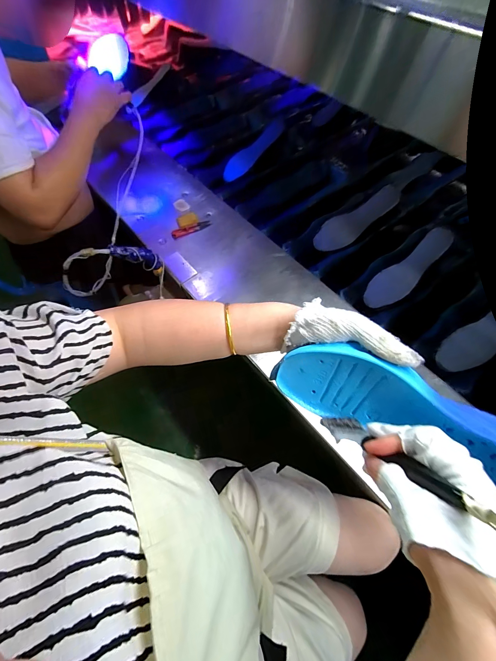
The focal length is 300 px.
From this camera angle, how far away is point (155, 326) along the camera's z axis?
327mm

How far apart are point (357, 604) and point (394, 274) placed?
67.1 centimetres

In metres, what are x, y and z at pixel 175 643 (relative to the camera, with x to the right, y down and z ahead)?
(-0.041, 0.175, 0.169)

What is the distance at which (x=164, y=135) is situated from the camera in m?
1.08

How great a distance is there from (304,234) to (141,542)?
2.441 feet

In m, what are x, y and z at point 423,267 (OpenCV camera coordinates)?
(0.386, -0.138, 0.664)

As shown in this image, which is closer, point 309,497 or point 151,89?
point 309,497

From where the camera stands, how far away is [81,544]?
0.16 meters

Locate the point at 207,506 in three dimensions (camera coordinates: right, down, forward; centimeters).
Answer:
(-3.5, 15.3, 26.3)

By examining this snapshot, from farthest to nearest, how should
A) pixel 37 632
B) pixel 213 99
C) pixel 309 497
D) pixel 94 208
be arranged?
1. pixel 213 99
2. pixel 94 208
3. pixel 309 497
4. pixel 37 632

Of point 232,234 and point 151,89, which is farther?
point 151,89

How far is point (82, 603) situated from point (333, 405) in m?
0.26

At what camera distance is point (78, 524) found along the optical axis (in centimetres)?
16.5

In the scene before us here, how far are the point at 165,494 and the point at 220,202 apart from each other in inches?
29.34

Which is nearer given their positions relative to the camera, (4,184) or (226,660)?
(226,660)

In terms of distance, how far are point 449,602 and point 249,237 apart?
694 millimetres

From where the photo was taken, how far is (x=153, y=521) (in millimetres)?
208

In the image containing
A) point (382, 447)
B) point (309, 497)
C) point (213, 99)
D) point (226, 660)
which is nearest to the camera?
point (226, 660)

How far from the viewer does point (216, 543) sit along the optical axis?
0.787 ft

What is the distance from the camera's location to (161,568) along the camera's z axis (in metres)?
0.19

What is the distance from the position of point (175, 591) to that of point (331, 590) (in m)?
0.57

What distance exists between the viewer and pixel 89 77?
713 millimetres

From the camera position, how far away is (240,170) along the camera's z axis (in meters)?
0.93
